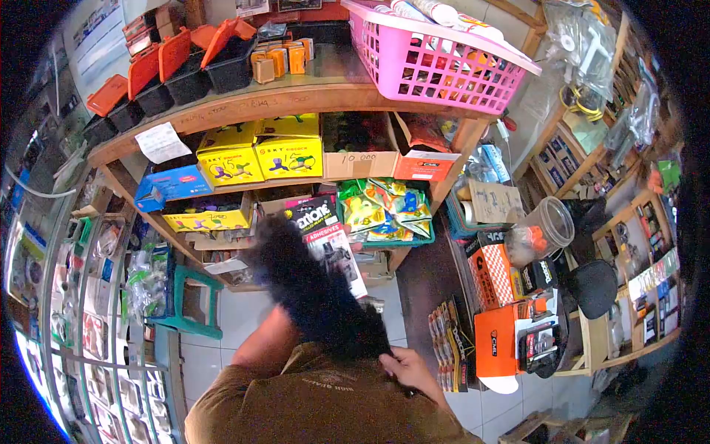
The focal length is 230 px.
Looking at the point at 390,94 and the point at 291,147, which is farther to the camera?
the point at 291,147

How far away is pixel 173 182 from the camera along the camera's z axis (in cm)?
47.2

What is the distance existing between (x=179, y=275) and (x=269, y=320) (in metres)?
0.927

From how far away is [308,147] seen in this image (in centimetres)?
48.7

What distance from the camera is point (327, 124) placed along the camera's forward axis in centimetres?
66.8

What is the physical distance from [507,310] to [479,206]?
0.317m

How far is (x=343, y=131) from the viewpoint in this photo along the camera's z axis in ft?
2.122

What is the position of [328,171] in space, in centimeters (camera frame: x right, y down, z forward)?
(-4.5, -13.7, 56.0)

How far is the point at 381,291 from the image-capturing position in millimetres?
1310

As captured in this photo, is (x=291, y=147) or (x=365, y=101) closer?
(x=365, y=101)

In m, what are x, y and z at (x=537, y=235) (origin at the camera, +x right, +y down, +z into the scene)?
(0.584, 0.029, 0.512)

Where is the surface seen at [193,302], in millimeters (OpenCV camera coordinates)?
(-924, 462, 1088)

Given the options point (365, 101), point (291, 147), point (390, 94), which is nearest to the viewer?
point (390, 94)

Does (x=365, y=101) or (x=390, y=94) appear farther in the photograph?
(x=365, y=101)

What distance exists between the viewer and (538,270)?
1.488 ft

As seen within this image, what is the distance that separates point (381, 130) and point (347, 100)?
1.042 feet

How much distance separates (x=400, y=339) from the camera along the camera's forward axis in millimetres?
1259

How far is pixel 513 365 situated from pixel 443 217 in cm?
55.6

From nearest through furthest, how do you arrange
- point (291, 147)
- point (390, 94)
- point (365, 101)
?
point (390, 94)
point (365, 101)
point (291, 147)

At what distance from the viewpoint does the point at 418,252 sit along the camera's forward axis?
1066mm

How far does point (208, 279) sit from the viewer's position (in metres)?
1.152

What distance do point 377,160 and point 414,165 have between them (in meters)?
0.095

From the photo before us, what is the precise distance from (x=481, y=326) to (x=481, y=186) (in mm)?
429
